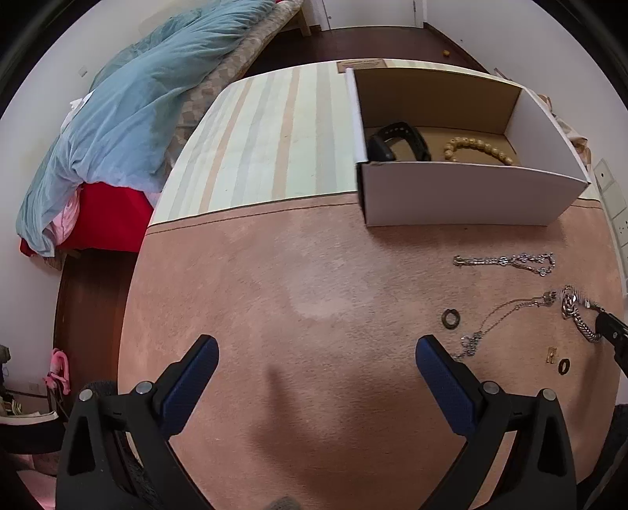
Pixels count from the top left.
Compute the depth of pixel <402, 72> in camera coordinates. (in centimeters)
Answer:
14.0 centimeters
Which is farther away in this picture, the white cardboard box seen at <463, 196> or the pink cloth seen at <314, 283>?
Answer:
the pink cloth
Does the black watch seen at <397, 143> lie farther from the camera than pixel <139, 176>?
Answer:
no
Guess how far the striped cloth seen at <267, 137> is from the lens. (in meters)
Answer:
0.232 meters
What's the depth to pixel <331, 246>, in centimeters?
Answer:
17.4 centimeters
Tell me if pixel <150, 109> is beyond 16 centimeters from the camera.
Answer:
yes
